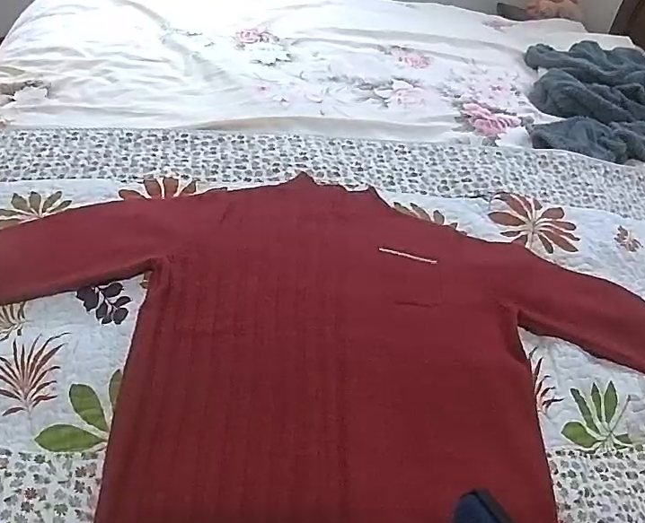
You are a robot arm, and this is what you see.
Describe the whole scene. A dark red long-sleeved knit top lies spread out on a bed, over a white quilt printed with colorful leaves. Behind it is pale bedding with pink flowers, and a crumpled grey-blue fabric lies at the right. A dark object pokes into view at the bottom edge.
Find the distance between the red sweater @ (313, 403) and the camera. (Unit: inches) 21.9 inches.
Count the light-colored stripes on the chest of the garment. One
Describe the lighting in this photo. Daylight, brightest on the far bedding
